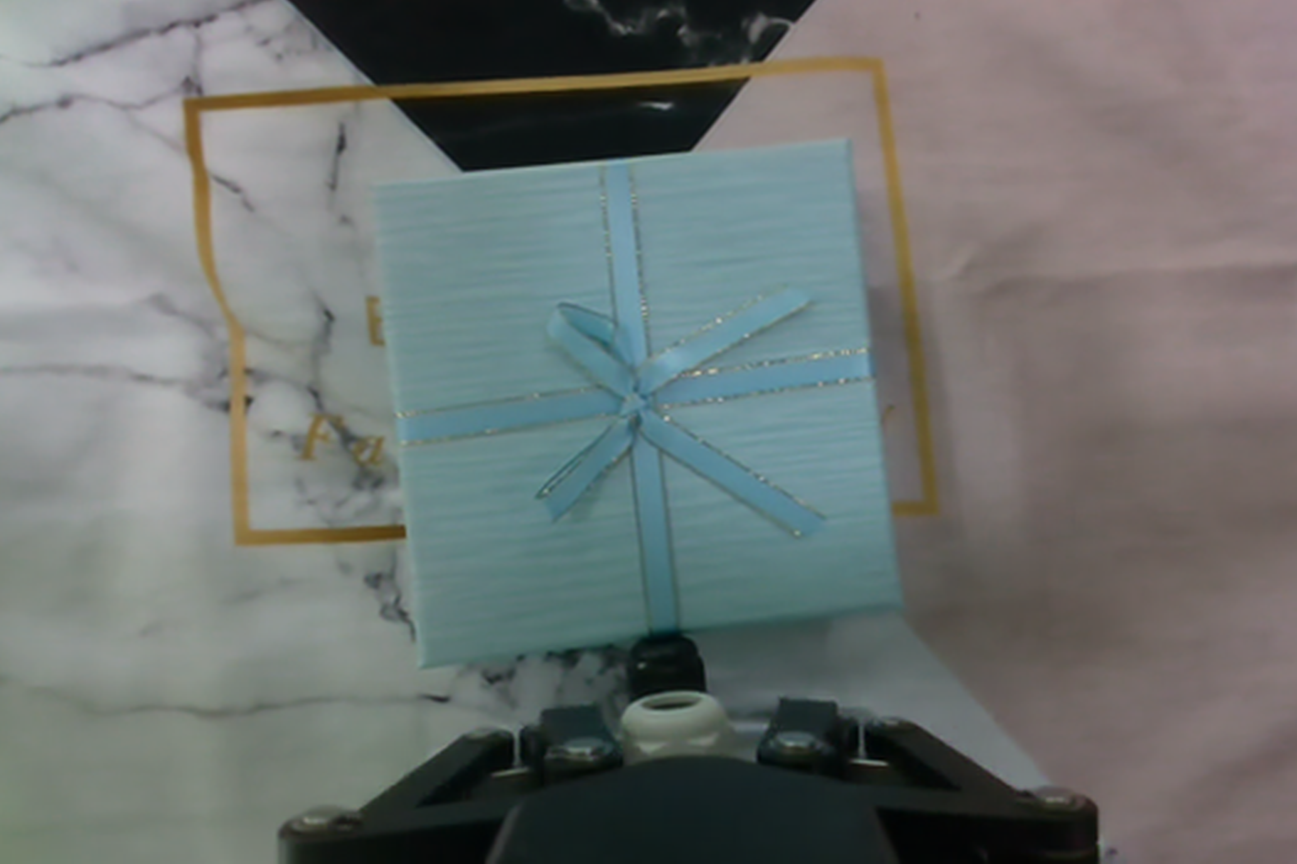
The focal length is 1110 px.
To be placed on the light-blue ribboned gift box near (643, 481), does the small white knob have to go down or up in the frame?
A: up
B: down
A
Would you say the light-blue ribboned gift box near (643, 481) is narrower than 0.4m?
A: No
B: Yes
B
